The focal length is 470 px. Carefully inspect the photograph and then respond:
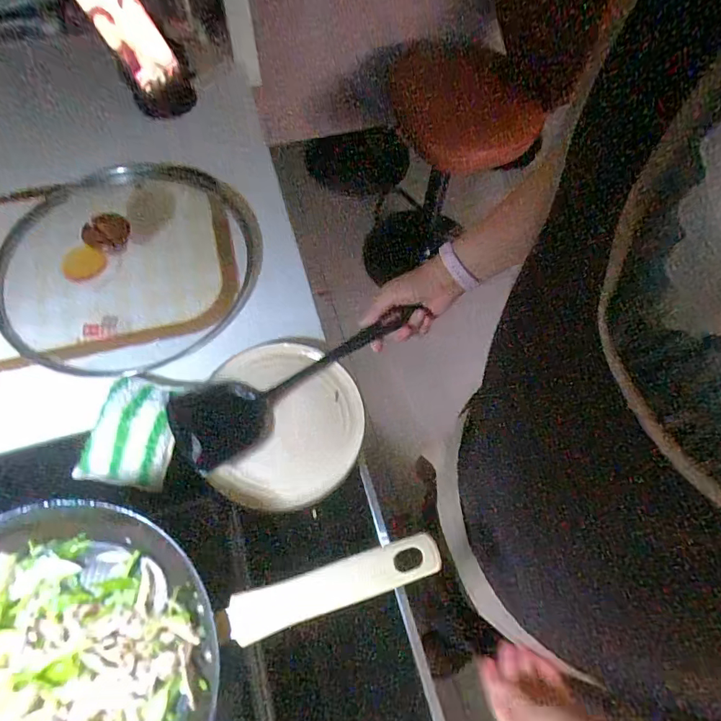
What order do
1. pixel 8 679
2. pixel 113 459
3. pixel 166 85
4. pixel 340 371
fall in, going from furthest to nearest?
1. pixel 166 85
2. pixel 340 371
3. pixel 113 459
4. pixel 8 679

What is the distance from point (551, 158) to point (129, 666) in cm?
58.0

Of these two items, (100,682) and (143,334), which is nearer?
(100,682)

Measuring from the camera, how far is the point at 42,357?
21.95 inches

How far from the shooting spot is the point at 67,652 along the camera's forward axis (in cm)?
37.2

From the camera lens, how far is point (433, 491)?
1.972 ft

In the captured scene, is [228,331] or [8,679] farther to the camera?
[228,331]

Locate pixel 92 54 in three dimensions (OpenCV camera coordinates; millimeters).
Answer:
(-371, -423, 646)

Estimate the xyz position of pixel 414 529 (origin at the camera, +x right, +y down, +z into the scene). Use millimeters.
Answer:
(68, 213, 589)

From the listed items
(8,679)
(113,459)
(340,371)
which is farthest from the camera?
(340,371)

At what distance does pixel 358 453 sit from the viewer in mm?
547

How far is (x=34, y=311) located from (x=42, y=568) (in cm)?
33.8

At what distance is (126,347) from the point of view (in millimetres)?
580

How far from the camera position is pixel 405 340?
582 mm

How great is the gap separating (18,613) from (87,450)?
0.167 meters

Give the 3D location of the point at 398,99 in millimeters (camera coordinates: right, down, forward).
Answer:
(27, -189, 339)

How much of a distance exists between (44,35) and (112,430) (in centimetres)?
55.5

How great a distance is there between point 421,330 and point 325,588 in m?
0.321

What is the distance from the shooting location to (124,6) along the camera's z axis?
2.057 feet

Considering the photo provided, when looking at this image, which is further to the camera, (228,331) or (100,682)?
(228,331)

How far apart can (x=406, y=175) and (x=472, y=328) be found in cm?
21.3

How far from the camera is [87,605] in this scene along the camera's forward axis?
0.391m

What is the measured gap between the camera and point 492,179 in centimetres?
45.7
